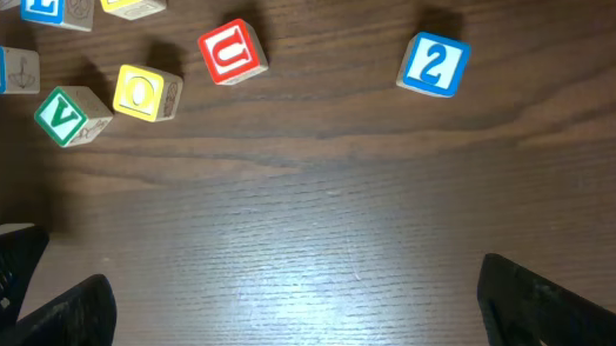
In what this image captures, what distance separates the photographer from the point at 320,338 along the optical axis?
0.286m

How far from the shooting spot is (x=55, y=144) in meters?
0.274

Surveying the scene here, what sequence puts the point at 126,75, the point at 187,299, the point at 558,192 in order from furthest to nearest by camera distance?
the point at 187,299, the point at 558,192, the point at 126,75

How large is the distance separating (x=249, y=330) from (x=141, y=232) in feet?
0.361

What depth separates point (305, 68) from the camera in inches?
9.74

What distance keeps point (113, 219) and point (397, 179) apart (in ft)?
0.692

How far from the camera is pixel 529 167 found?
0.248 m

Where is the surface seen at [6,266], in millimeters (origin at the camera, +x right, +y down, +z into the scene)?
(-204, 63, 246)

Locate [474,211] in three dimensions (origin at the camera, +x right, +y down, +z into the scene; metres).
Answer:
(0.108, 0.025, 0.257)

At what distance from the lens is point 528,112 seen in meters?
0.242

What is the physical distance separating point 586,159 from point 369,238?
0.142m

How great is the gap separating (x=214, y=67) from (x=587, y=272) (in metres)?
0.270

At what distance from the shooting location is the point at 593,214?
251mm

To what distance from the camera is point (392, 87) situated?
24.5 cm

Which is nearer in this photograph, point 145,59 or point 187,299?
point 145,59

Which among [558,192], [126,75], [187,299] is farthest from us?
[187,299]

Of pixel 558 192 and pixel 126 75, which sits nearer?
pixel 126 75

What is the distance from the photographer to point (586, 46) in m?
0.231

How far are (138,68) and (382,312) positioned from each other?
232 mm

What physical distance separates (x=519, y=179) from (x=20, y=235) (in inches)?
13.43

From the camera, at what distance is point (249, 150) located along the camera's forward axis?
0.262 meters

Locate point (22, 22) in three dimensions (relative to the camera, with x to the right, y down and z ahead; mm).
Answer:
(-206, -108, 257)

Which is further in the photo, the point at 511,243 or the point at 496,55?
the point at 511,243
